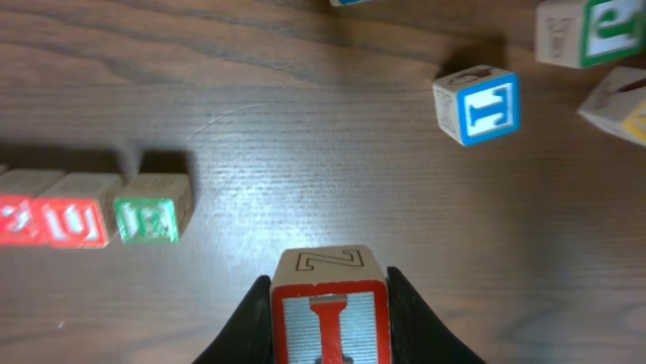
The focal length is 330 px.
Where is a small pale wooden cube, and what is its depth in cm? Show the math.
Pixel: (613, 106)
Edge pixels: (612, 71), (612, 133)
Size in pixels = 133 - 71 = 62 px
Physical size ≈ 3.6 cm
Depth = focal length · physical size / size in pixels = 330 · 3.6 / 62 = 19.2 cm
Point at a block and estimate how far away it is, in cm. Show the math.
Pixel: (328, 289)
Edge pixels: (272, 310), (387, 303)
Size in pixels = √((387 - 272)² + (310 - 303)²) = 115 px
Physical size ≈ 2.8 cm
Depth = focal length · physical size / size in pixels = 330 · 2.8 / 115 = 8.0 cm
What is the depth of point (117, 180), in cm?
18.9
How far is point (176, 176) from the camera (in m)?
0.194
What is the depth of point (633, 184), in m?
0.224
